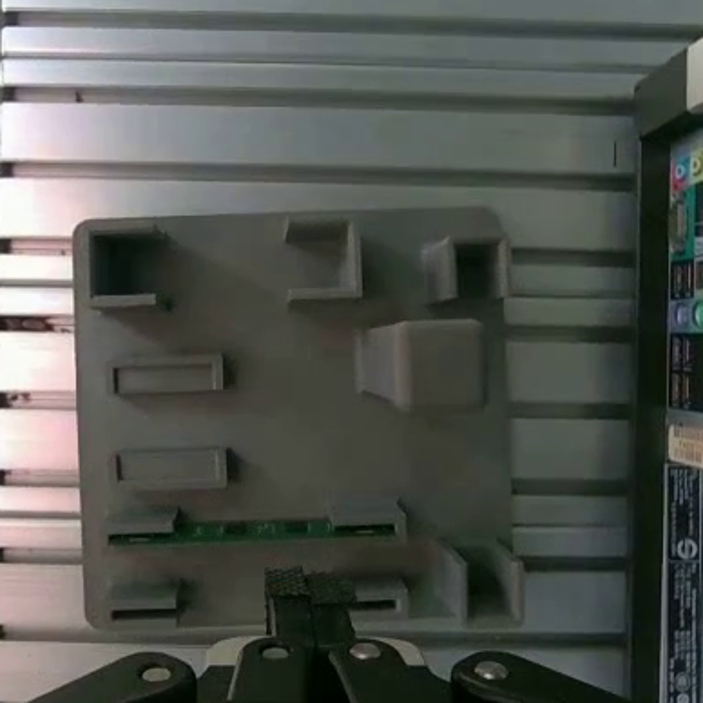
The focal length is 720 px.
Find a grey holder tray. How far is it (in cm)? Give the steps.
Pixel: (290, 385)
Edge pixels: (80, 429), (505, 417)
Apparent size = sqrt((505 - 80)^2 + (429 - 417)^2) = 425 px
True size ≈ 21.4 cm
Depth = focal length * true size / apparent size = 720 * 21.4 / 425 = 36.3 cm
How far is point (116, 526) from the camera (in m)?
0.337
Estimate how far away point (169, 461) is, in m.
0.350
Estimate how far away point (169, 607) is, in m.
0.335
